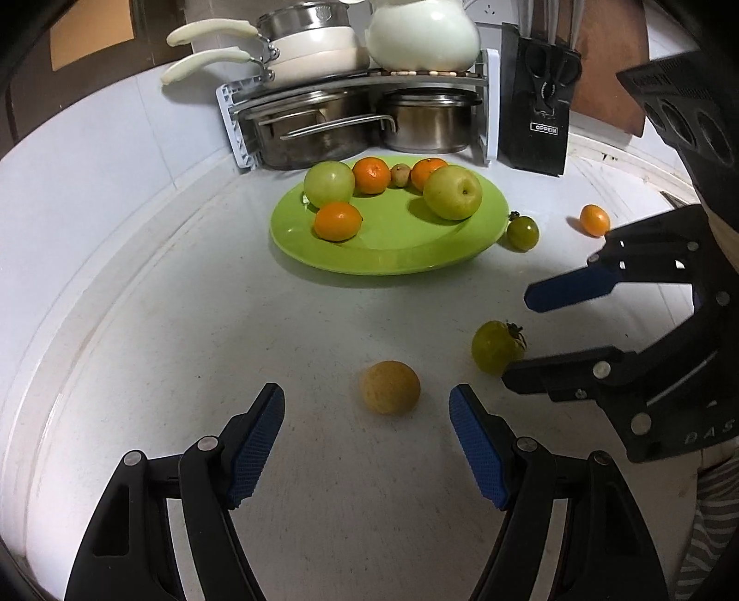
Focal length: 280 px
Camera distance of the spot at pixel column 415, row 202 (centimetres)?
26 cm

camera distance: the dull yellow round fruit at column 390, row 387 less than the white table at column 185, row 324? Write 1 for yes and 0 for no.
1

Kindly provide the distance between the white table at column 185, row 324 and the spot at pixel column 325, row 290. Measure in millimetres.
123 mm

